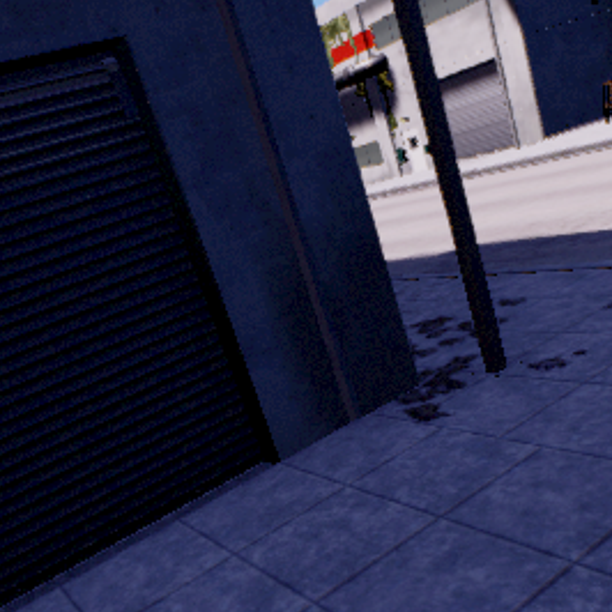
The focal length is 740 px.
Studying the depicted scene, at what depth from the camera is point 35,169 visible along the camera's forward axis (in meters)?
6.98

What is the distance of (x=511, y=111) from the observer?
3700 cm

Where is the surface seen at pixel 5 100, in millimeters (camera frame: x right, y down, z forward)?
(-2708, -1794, 6874)

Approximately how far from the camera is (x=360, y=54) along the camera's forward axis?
4652cm

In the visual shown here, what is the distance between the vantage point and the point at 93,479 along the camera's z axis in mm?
7158

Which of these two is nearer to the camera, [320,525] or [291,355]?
[320,525]

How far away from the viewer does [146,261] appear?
7517mm

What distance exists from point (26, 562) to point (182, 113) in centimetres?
459

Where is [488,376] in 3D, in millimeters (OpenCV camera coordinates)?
(2052, 840, 8287)

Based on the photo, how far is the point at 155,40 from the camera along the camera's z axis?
23.9 feet

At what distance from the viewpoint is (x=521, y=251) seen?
15.5 metres

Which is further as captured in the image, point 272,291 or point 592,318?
point 592,318

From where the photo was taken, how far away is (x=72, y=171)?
282 inches

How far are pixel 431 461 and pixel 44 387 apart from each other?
3.71 m

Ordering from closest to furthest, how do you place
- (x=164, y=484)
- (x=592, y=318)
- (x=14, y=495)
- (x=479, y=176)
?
(x=14, y=495), (x=164, y=484), (x=592, y=318), (x=479, y=176)

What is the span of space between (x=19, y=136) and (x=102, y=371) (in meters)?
2.27

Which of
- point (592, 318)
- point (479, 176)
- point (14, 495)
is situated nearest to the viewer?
point (14, 495)

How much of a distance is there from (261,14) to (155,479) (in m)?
4.77

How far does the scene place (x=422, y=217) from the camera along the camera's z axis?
26074mm

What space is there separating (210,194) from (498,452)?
3742mm

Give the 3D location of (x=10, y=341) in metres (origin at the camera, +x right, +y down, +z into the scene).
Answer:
(-2.75, 0.37, 6.79)

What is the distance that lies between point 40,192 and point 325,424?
381 centimetres

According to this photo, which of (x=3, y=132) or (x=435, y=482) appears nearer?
(x=435, y=482)
